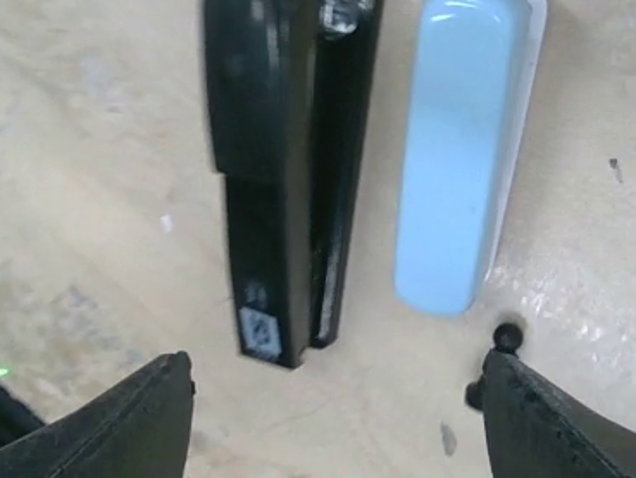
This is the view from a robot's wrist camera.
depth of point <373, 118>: 271 mm
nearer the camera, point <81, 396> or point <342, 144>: Point <342, 144>
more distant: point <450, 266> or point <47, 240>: Point <47, 240>
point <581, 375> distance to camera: 266 mm
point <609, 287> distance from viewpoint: 254 mm
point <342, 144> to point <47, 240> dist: 159 mm
